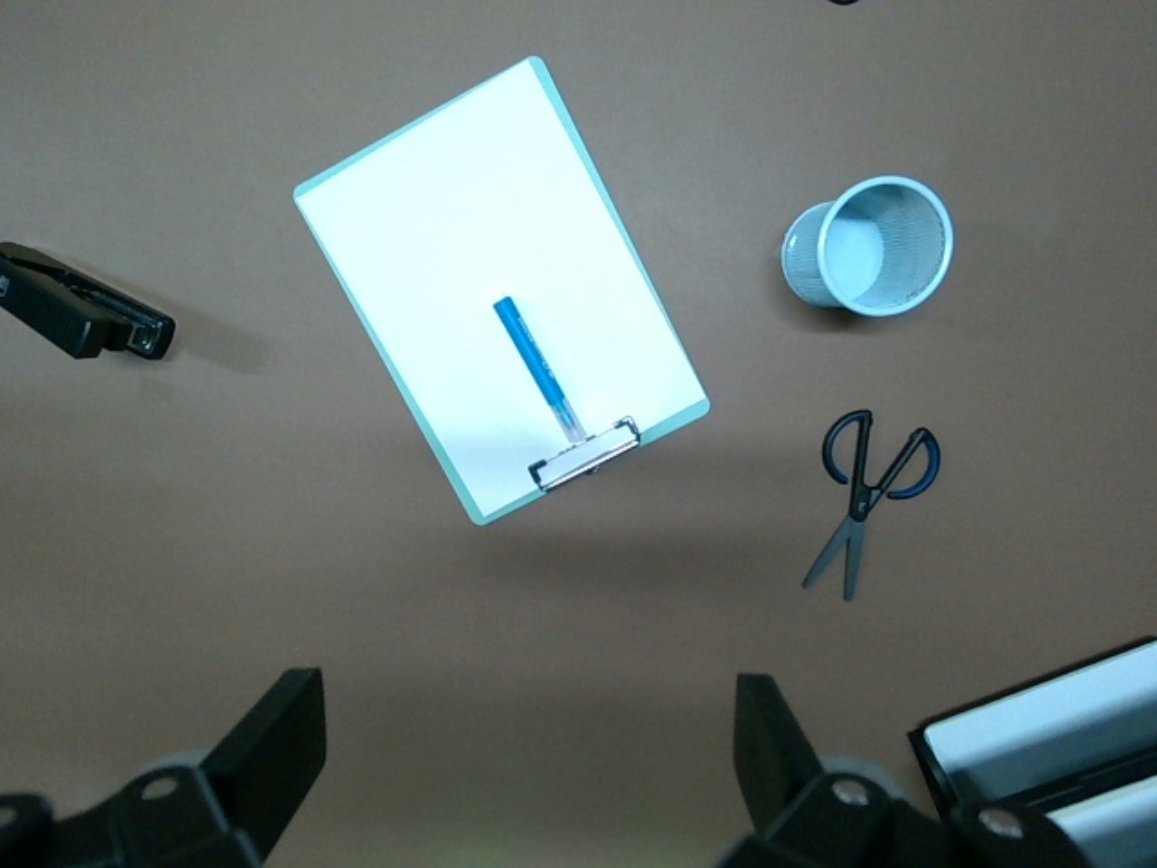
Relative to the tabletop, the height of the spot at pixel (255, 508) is 0 millimeters.
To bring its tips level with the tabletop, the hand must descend 422 millimeters.
